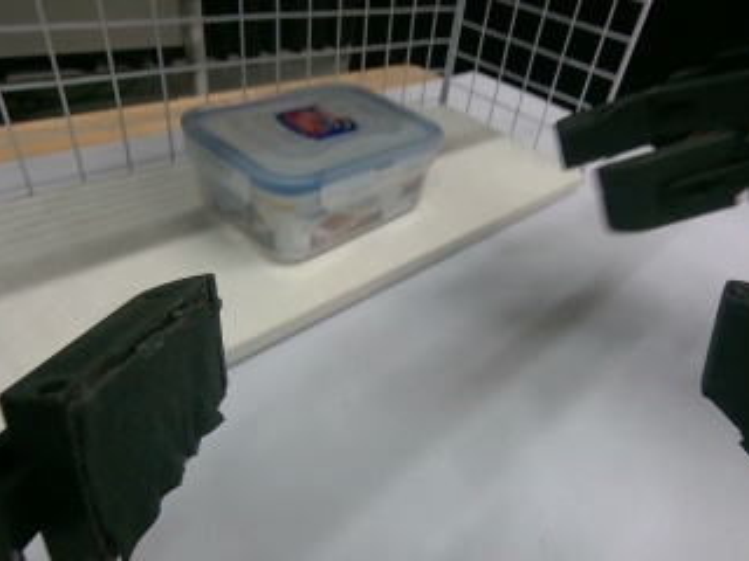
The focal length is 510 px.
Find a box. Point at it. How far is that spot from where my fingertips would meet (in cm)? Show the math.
Where the fingertips would meet: pixel (459, 314), depth ≈ 11.4 cm
Box: pixel (312, 157), depth ≈ 24.3 cm
Forward = object depth − fingertip depth = 24.3 − 11.4 = 12.9 cm
Right of the fingertips ≈ -5.9 cm
Down from the fingertips ≈ -6.6 cm
Distance = √(forward² + right² + down²) = √(12.9² + (-5.9)² + (-6.6)²) = 15.6 cm
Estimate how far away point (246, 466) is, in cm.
18.8
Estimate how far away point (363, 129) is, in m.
0.277
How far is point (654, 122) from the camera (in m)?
0.223
